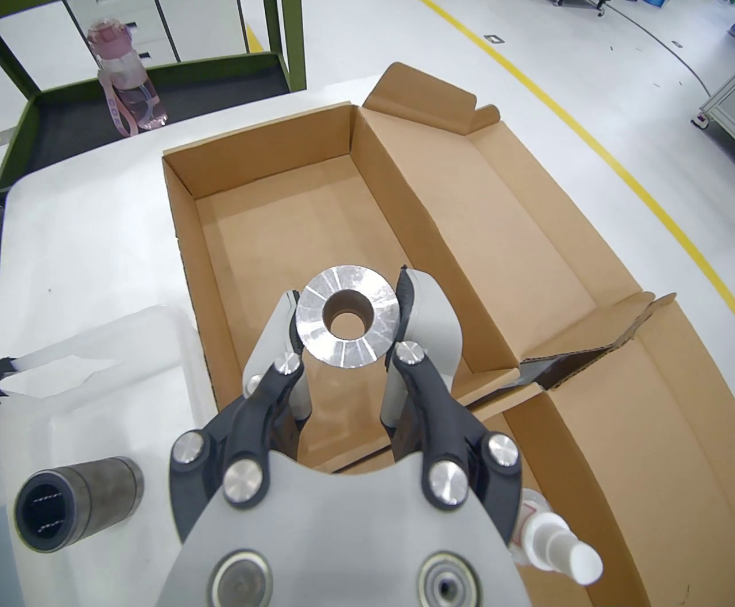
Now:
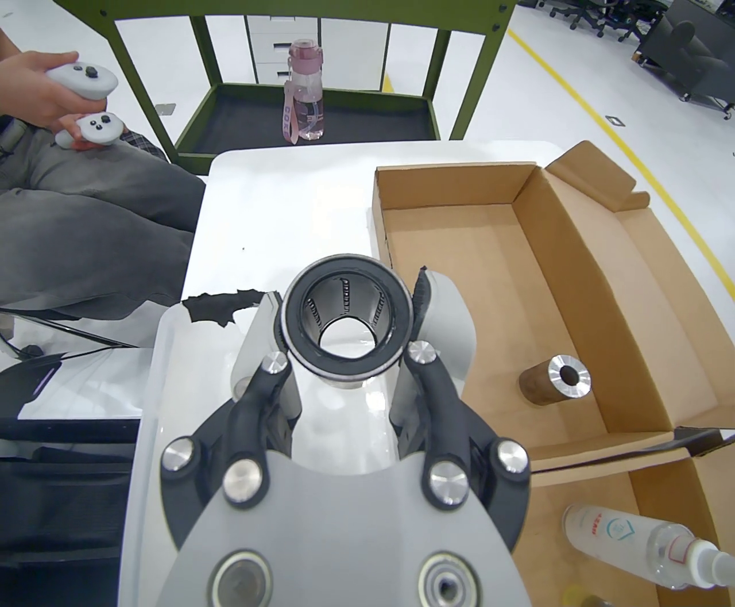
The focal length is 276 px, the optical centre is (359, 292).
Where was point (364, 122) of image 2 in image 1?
[212, 94]
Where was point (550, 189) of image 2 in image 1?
[369, 128]
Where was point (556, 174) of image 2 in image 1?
[378, 109]
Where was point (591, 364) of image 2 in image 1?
hidden
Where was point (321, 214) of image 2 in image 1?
[134, 220]
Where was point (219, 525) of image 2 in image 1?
on the gripper
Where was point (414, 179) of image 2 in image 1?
[215, 153]
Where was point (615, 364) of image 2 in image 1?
[458, 302]
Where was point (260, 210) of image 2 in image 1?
[65, 236]
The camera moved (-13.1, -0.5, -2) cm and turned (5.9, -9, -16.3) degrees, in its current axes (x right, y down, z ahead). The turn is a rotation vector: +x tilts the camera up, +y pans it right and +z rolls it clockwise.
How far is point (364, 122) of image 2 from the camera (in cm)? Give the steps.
Same point in image 1: (212, 94)
Lens distortion: too large to triangulate
Depth ≈ 79.3 cm
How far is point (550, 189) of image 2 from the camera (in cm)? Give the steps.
Same point in image 1: (369, 128)
Lens distortion: too large to triangulate
Depth ≈ 32.2 cm
